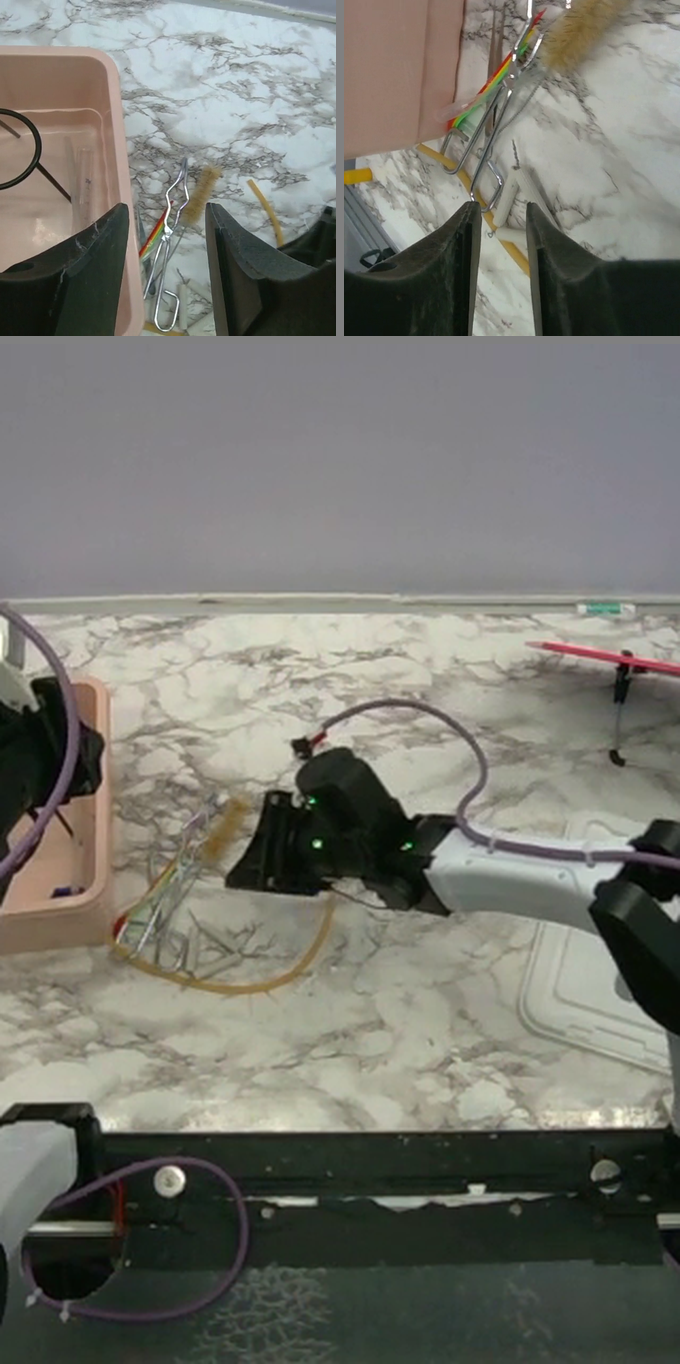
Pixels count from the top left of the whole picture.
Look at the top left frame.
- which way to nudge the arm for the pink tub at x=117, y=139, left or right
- left
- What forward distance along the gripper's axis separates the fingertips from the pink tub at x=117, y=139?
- approximately 5.1in
